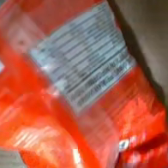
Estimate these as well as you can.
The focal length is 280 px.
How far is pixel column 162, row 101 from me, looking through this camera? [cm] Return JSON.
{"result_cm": 15.2}
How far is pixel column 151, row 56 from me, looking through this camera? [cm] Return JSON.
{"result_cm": 14.5}
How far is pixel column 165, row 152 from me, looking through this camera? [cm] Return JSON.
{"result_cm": 13.2}
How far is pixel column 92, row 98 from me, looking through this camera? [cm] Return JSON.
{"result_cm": 11.9}
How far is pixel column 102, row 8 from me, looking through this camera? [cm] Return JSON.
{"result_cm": 12.8}
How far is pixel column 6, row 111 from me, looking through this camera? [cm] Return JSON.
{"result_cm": 11.1}
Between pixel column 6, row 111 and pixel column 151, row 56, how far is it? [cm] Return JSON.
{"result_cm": 7.7}
